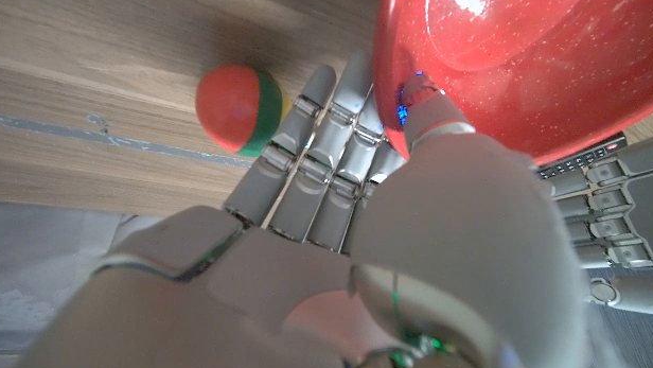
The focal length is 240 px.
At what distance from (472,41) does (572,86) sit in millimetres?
59

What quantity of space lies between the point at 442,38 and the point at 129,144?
302 millimetres

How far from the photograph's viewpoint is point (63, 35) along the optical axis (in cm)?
15.5

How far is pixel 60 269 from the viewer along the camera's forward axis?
37.5cm

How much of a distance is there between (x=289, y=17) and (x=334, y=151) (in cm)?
9.0

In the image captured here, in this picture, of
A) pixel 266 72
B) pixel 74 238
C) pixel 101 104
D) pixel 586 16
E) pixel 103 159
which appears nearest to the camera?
pixel 586 16

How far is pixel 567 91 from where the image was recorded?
5.11 inches

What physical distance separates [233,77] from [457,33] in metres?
0.13

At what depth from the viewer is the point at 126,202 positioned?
15.39 inches

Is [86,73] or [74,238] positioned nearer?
[86,73]

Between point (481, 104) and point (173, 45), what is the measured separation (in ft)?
0.66

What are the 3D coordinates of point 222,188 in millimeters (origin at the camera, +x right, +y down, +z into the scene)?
(-154, 6, 352)

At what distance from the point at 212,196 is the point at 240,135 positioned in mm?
262

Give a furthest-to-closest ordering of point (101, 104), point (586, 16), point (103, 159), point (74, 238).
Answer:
1. point (74, 238)
2. point (103, 159)
3. point (101, 104)
4. point (586, 16)

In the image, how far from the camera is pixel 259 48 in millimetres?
163

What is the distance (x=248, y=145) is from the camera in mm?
160

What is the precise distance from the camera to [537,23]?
0.414 feet

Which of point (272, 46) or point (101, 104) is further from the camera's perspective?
point (101, 104)

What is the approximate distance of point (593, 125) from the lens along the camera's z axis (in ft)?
0.41

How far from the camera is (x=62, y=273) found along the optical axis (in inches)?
14.71

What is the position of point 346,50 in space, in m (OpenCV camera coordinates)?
(0.014, -0.085, 0.165)

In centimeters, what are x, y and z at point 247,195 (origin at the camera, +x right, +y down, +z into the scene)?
(-3.2, 0.4, 9.5)

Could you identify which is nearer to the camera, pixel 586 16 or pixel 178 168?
pixel 586 16
